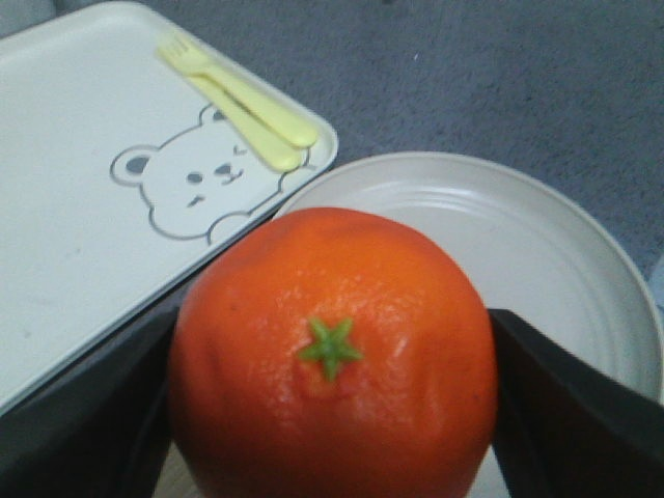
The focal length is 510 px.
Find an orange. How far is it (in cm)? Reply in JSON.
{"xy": [333, 365], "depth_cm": 8.0}
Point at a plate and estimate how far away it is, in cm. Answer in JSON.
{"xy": [537, 258], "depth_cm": 28.4}
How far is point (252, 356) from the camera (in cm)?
8.3
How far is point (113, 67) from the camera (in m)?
0.36
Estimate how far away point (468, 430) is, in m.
0.09
